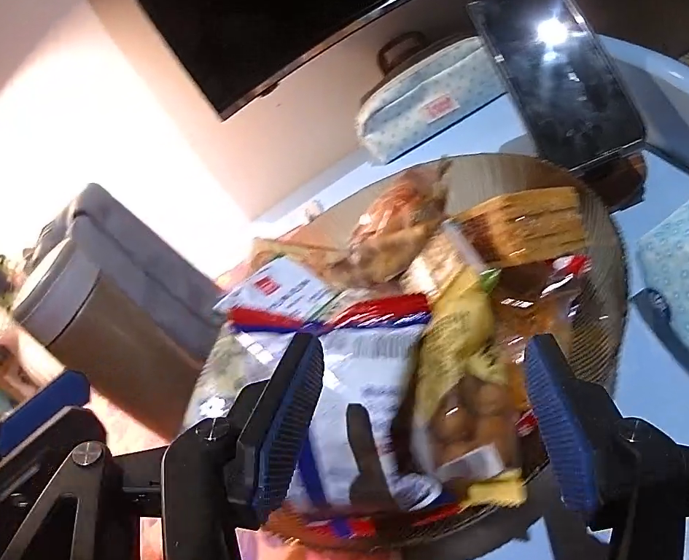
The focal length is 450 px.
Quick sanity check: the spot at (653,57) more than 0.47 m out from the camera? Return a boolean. false
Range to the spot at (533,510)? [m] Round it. 0.19
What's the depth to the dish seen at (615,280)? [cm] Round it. 17
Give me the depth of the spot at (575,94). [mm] 250
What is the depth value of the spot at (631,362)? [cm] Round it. 20
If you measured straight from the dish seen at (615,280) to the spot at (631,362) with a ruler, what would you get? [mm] 67
